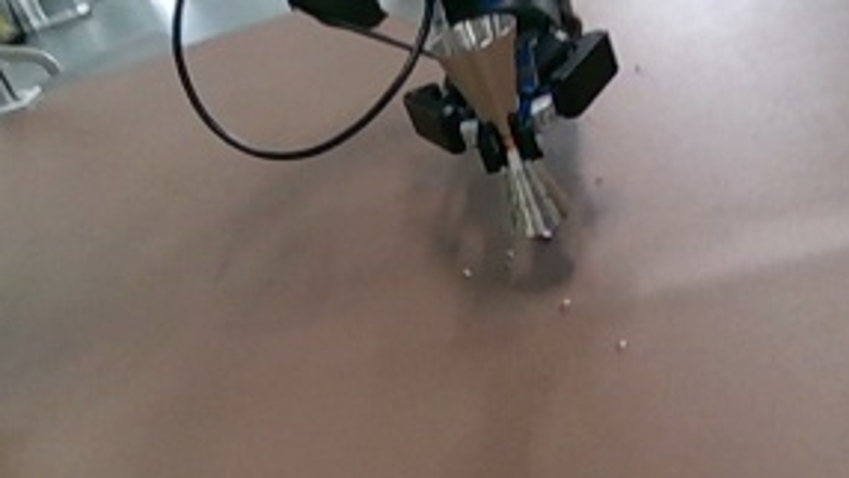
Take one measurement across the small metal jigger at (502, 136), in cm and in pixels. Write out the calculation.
Actual size ≈ 13.9 cm
Edge pixels: (471, 22), (531, 240)
Apparent size = √((531 − 471)² + (240 − 22)²) = 226 px
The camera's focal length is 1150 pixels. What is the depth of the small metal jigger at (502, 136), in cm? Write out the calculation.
Depth = focal length × actual size ÷ apparent size = 1150 × 13.9 ÷ 226 = 70.7 cm
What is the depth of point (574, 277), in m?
0.682
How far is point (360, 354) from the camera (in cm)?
69.0
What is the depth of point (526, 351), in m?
0.637
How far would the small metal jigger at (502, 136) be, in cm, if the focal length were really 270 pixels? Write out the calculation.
Depth = focal length × actual size ÷ apparent size = 270 × 13.9 ÷ 226 = 16.6 cm
